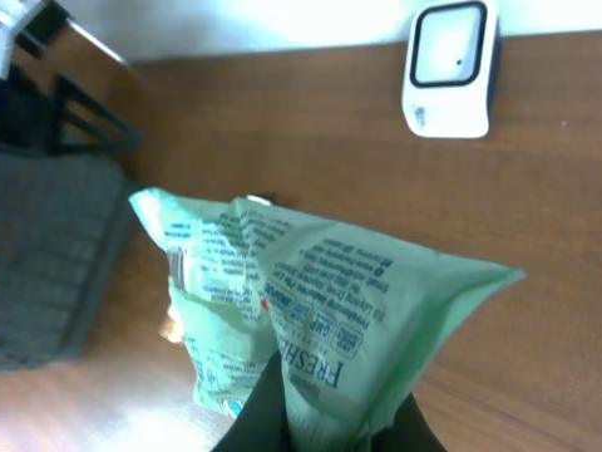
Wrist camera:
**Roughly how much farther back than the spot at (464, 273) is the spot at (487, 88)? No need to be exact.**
317 mm.

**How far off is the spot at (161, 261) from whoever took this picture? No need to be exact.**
643 mm.

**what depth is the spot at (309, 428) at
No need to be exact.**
61 mm.

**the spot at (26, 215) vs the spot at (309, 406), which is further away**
The spot at (26, 215).

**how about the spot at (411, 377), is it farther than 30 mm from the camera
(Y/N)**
Y.

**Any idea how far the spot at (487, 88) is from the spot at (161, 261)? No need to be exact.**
510 mm.

